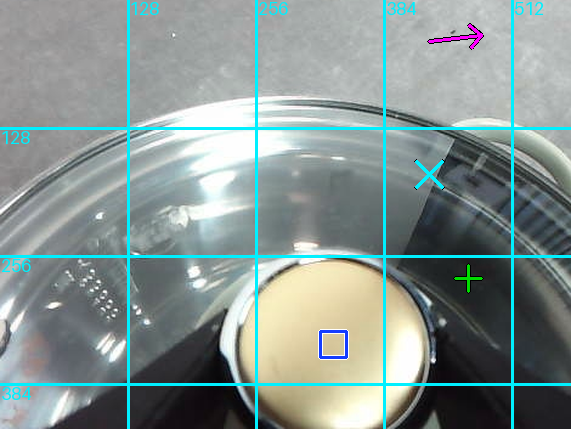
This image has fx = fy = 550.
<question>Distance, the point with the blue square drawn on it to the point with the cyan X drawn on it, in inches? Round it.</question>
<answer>5 inches.</answer>
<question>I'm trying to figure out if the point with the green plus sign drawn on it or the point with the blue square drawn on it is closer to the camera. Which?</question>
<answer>The point with the blue square drawn on it.</answer>
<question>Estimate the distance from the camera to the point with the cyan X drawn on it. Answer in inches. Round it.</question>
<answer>8 inches.</answer>
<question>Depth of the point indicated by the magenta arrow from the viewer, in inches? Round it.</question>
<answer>18 inches.</answer>
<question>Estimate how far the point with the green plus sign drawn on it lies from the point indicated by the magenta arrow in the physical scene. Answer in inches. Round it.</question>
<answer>12 inches.</answer>
